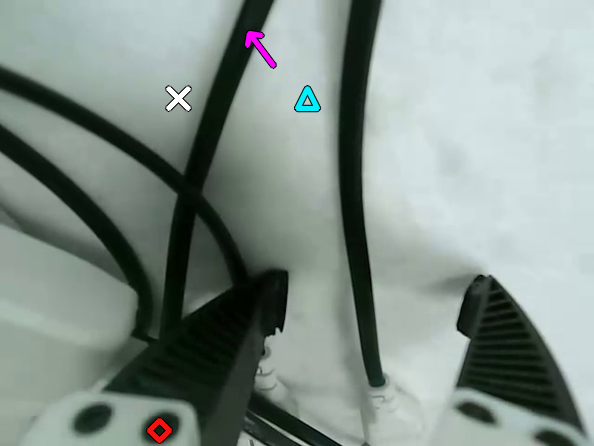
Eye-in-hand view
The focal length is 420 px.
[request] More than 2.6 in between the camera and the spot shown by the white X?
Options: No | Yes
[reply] Yes
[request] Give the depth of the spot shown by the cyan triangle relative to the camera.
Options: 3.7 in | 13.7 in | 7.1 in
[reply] 3.7 in
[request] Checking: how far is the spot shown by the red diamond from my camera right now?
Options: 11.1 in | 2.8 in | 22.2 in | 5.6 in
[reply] 2.8 in
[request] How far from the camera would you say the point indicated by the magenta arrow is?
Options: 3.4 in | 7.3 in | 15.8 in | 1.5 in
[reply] 3.4 in
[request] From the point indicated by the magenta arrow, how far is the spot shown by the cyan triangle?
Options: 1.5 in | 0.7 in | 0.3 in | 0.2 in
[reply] 0.7 in
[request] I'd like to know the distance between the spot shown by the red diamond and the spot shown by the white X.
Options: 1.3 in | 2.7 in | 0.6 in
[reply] 2.7 in
